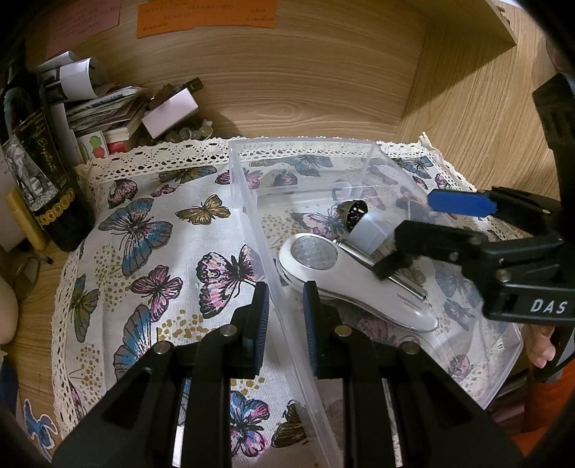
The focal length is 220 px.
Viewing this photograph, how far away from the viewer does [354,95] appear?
1.153 feet

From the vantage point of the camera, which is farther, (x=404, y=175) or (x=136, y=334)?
(x=404, y=175)

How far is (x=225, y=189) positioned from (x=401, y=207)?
0.636ft

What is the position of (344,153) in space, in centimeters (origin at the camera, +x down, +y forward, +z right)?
(-8.5, 21.8, 5.9)

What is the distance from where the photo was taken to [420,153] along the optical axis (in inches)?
14.74

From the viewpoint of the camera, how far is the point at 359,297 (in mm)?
147

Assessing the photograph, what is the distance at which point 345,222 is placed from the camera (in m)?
0.217

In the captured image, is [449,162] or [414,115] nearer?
[449,162]

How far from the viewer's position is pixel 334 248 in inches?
6.35

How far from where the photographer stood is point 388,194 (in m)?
0.221

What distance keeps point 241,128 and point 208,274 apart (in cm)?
27.0

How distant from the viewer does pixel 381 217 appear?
0.190 meters

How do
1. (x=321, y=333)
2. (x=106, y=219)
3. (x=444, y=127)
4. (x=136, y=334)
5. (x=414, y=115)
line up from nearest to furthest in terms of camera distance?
(x=321, y=333)
(x=136, y=334)
(x=106, y=219)
(x=444, y=127)
(x=414, y=115)

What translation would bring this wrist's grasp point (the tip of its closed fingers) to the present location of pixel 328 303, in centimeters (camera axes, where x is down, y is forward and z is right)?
(2.0, 3.4, 3.2)

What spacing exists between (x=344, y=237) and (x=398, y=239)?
0.344 feet

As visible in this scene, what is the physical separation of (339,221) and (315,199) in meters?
0.041

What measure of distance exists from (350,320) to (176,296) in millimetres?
138

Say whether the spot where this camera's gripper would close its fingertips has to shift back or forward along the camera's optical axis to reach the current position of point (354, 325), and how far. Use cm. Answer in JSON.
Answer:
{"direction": "forward", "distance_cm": 2.7}

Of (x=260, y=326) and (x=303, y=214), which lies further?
(x=303, y=214)

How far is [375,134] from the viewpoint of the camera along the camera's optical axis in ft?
1.409

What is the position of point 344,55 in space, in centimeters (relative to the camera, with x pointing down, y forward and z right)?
(-30.9, 28.3, 9.8)

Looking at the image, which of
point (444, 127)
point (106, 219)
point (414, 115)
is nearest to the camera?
point (106, 219)

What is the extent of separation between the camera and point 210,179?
0.248 m

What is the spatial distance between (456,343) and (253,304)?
19.8 centimetres

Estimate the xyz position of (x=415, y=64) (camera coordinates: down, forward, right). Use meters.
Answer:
(-0.359, 0.307, 0.273)

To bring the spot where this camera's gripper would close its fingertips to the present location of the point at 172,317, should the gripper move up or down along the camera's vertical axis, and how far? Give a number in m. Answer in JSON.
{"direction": "down", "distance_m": 0.028}

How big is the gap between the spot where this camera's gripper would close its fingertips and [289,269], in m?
0.023
